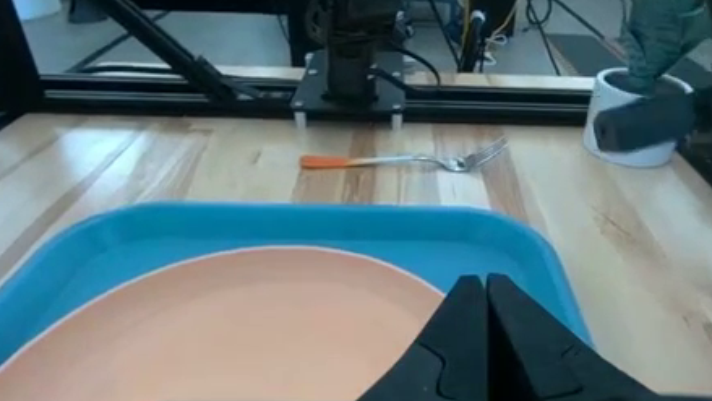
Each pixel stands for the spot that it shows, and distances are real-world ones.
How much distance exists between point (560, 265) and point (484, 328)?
0.300 metres

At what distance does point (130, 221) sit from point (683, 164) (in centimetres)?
51.8

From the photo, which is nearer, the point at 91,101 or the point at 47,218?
the point at 47,218

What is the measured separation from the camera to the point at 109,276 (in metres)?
0.391

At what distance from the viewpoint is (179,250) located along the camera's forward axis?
0.415 m

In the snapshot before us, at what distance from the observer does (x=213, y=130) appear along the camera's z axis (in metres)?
0.593

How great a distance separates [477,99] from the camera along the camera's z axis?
62.7 cm

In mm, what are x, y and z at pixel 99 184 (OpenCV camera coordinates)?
(-225, -14, 501)

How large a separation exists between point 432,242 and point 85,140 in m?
0.385

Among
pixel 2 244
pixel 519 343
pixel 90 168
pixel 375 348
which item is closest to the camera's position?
pixel 519 343

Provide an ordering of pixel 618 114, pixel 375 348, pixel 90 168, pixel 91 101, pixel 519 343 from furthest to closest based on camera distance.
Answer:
pixel 91 101, pixel 90 168, pixel 375 348, pixel 618 114, pixel 519 343

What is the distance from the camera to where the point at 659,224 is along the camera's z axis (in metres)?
0.422

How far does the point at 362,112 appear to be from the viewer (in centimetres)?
58.2

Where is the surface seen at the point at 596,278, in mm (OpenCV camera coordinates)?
(178, 58, 370)

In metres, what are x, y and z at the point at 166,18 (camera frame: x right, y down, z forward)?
(-0.333, -0.323, 0.995)

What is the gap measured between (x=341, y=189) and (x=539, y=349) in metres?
0.416

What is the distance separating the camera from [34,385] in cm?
28.0

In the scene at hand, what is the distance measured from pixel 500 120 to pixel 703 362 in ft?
1.172

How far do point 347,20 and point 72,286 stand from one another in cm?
33.6

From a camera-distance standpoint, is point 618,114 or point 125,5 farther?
point 125,5

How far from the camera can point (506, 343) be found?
7.4cm

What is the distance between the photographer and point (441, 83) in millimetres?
658

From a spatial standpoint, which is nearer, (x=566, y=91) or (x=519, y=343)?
(x=519, y=343)
